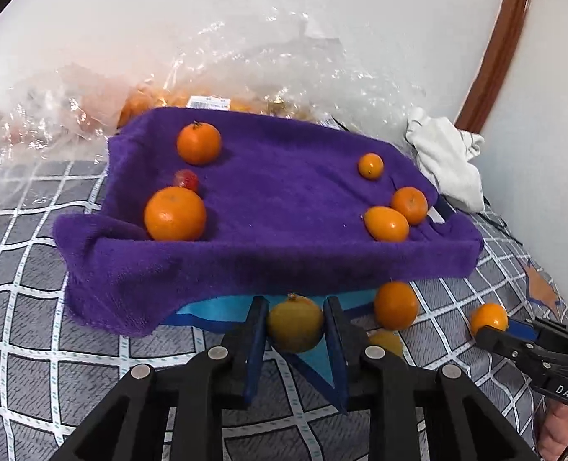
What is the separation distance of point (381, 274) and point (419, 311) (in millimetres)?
49

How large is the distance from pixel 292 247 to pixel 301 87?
32.1cm

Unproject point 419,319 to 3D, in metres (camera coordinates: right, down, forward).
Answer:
(0.102, 0.067, 0.168)

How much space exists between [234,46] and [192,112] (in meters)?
0.156

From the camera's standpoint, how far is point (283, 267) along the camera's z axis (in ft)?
0.454

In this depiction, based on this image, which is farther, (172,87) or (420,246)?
(172,87)

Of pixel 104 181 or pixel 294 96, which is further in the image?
pixel 294 96

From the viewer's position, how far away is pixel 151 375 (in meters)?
0.063

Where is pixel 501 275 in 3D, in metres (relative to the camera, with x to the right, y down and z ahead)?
(0.268, 0.054, 0.231)

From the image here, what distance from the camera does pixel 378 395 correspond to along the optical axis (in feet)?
0.193

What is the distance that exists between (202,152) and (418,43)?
0.513 metres

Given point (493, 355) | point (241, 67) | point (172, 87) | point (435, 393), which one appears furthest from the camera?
point (241, 67)

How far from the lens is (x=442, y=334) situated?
0.160 m

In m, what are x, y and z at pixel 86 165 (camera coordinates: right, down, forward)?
(-0.186, -0.062, 0.185)

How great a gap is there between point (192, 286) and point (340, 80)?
38.9 cm

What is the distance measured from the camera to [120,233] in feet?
0.367

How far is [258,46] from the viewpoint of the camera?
0.318m

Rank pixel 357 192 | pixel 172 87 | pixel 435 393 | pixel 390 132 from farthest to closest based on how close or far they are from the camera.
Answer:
pixel 390 132
pixel 172 87
pixel 357 192
pixel 435 393

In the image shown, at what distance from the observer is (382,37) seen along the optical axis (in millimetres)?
368

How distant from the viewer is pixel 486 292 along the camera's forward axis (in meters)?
0.209

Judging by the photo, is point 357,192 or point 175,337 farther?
point 357,192

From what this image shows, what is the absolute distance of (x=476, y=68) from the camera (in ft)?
1.441
